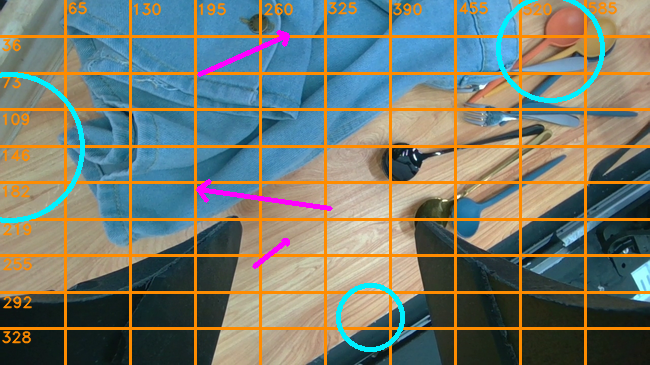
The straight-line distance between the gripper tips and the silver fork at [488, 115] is 28.9cm.
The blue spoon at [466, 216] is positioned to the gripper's right.
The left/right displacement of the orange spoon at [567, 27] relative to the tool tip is 26.7cm to the right.
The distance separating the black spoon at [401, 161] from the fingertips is 18.2cm.
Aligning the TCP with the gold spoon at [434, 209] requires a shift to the right.
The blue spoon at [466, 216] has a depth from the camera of 34.5cm.
